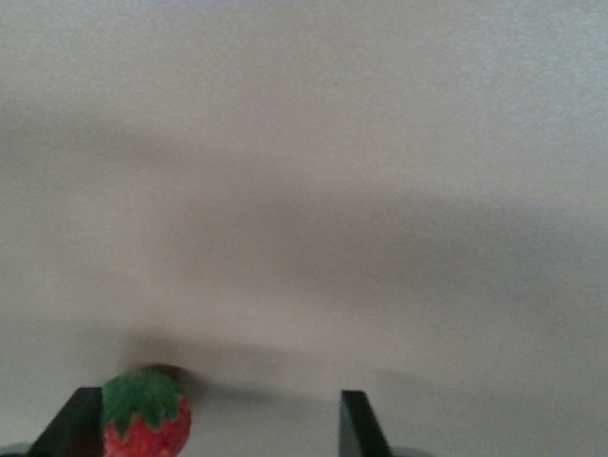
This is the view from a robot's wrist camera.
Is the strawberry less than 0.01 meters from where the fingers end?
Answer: no
